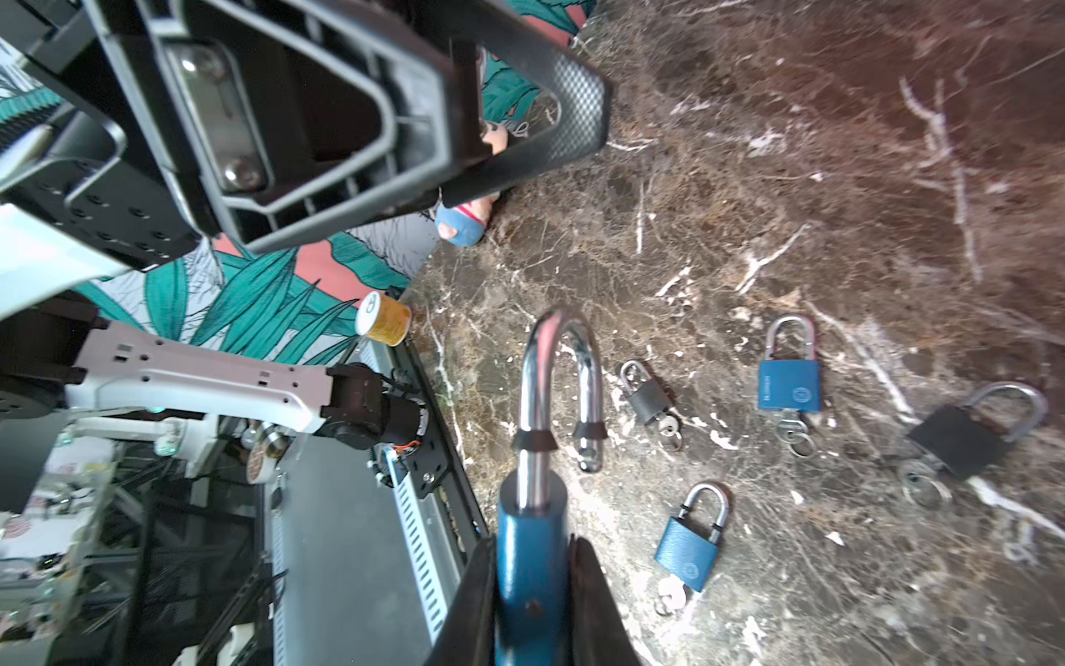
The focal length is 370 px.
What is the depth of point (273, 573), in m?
0.712
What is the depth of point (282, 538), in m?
0.730
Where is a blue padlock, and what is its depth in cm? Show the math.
Location: (789, 378)
Opposite edges: (789, 314), (789, 409)
Span in the image = 409 - 314 = 95 px
True span ≈ 7.3 cm
Depth = focal length * true span / span in the image = 370 * 7.3 / 95 = 28.4 cm
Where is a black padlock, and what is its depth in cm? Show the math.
Location: (649, 398)
Opposite edges: (622, 364), (658, 415)
Span in the image = sqrt((658 - 622)^2 + (415 - 364)^2) = 62 px
True span ≈ 6.1 cm
Depth = focal length * true span / span in the image = 370 * 6.1 / 62 = 36.4 cm
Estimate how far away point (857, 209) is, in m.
0.288
